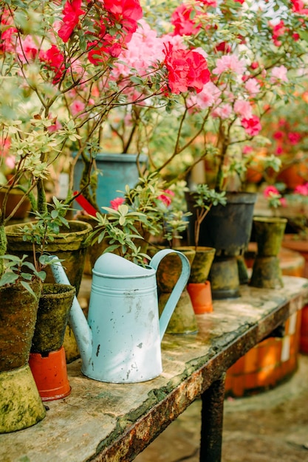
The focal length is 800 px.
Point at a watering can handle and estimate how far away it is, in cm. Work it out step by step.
Pixel: (176, 288)
Opposite edges: (161, 340), (175, 250)
Apparent size = sqrt((175 - 161)**2 + (340 - 250)**2) = 91 px
True size ~ 22.3 cm
Depth = focal length * true size / apparent size = 800 * 22.3 / 91 = 196.0 cm
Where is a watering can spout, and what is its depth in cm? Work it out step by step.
Pixel: (75, 316)
Opposite edges: (54, 256), (90, 359)
Apparent size = sqrt((90 - 54)**2 + (359 - 256)**2) = 109 px
True size ~ 25.1 cm
Depth = focal length * true size / apparent size = 800 * 25.1 / 109 = 184.2 cm
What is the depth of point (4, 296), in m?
1.549
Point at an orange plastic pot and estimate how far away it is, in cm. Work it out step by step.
Pixel: (50, 374)
Opposite edges: (45, 356), (57, 398)
Apparent size = sqrt((57 - 45)**2 + (398 - 356)**2) = 44 px
True size ~ 9.7 cm
Depth = focal length * true size / apparent size = 800 * 9.7 / 44 = 176.4 cm
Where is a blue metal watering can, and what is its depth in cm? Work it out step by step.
Pixel: (122, 319)
Opposite edges: (109, 381), (134, 264)
Apparent size = sqrt((134 - 109)**2 + (381 - 264)**2) = 120 px
True size ~ 27.4 cm
Depth = focal length * true size / apparent size = 800 * 27.4 / 120 = 182.7 cm
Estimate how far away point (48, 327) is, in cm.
168.9
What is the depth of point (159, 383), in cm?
184.1
